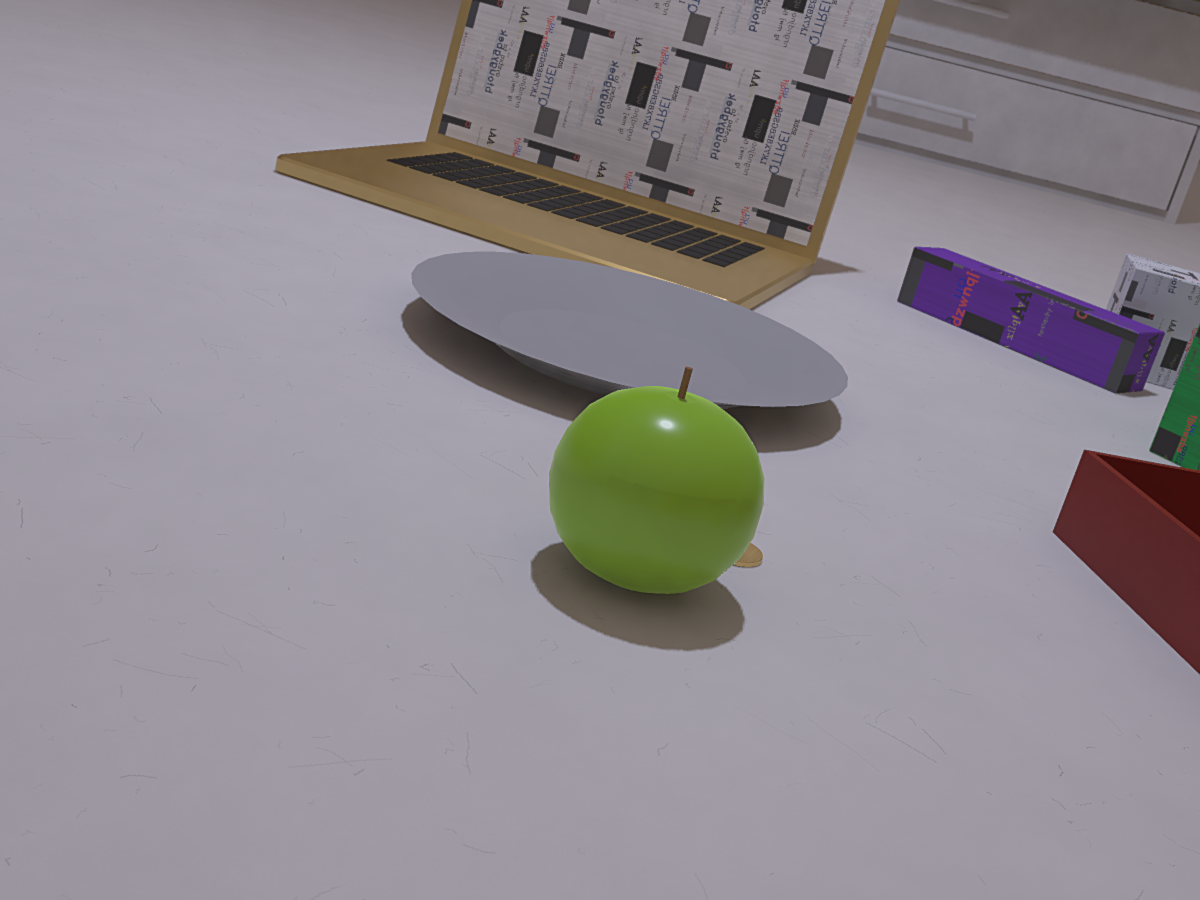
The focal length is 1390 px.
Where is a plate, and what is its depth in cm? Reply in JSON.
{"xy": [626, 330], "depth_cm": 75.4}
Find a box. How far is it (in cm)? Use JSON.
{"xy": [1031, 319], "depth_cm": 95.4}
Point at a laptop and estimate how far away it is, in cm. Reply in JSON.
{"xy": [637, 135], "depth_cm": 107.4}
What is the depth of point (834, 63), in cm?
102.1
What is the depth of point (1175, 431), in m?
0.782
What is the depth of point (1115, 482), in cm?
58.0
